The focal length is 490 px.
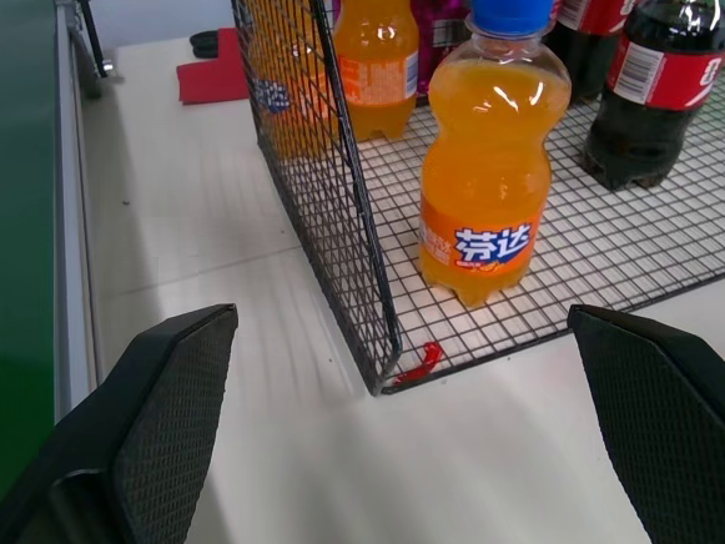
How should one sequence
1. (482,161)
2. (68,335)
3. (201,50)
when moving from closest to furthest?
(68,335)
(482,161)
(201,50)

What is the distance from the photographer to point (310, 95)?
0.20m

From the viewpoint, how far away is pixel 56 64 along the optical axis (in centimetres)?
36.1

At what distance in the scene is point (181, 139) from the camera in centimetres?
41.6

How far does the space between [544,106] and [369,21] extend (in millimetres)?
187

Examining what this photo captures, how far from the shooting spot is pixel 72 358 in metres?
0.17

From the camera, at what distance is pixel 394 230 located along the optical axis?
0.34m

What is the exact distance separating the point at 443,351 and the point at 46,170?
230 millimetres

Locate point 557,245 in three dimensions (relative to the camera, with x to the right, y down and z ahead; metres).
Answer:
(0.126, -0.017, 0.320)

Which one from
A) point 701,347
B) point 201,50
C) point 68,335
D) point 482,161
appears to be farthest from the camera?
point 201,50

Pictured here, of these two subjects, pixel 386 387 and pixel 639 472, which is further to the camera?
pixel 386 387

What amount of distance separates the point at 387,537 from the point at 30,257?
19.1 centimetres

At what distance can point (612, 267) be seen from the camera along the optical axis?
305mm

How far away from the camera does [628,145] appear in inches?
12.96

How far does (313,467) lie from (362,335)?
6.4cm

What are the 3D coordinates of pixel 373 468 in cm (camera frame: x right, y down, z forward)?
(0.5, 8.8, 22.0)

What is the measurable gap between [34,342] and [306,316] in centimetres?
13.6

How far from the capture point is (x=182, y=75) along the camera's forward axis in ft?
1.59

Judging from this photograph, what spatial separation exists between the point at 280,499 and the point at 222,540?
0.03 m

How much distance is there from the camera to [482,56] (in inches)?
7.91

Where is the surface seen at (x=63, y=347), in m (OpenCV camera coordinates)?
(-0.108, 0.027, 0.175)

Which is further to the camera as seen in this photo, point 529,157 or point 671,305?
point 671,305

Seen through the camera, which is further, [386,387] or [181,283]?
[181,283]
